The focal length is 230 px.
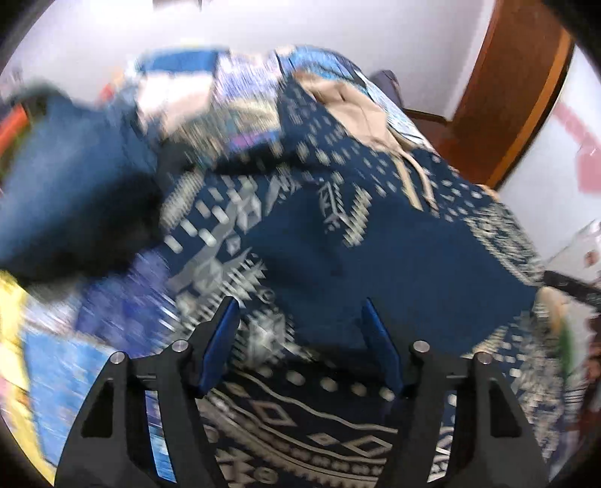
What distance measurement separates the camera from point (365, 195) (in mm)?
198

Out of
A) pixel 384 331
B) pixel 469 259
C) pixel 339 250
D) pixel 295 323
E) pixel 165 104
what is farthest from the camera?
pixel 165 104

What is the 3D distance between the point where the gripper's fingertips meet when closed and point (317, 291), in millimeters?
27

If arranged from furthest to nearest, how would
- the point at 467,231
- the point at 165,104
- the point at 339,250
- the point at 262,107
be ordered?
the point at 165,104 > the point at 262,107 > the point at 467,231 > the point at 339,250

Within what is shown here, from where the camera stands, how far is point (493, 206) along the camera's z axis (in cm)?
26.0

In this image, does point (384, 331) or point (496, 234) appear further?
point (496, 234)

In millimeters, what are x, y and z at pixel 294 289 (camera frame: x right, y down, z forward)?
(-4, 32, 155)

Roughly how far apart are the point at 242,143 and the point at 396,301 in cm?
22.8

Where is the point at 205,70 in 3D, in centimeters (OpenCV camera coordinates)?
(-22.0, -40.1, 38.8)

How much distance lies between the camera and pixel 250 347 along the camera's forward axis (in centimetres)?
12.7

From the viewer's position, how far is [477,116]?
124.2 centimetres

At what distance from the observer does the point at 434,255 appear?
189 millimetres

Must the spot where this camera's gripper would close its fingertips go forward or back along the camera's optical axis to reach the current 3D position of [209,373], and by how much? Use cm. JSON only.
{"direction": "back", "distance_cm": 6.2}

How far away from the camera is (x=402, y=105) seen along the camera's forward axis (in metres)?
1.221

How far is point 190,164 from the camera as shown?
0.703ft

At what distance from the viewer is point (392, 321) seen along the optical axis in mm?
86

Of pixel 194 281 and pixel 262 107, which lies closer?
pixel 194 281

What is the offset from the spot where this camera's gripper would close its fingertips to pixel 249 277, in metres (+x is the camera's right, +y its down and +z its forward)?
(-0.034, -0.011, 0.023)

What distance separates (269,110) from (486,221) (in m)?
0.340

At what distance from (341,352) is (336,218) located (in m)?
0.104

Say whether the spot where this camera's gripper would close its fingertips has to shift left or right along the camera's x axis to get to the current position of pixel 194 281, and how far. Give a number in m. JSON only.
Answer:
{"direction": "left", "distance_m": 0.071}

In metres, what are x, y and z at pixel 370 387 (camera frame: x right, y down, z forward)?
(0.042, 0.086, 0.112)

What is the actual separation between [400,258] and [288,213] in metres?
0.099

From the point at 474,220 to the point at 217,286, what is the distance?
12.29 inches

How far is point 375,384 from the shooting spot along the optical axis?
4.48 inches

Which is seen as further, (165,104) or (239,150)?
(165,104)

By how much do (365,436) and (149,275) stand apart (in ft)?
0.688
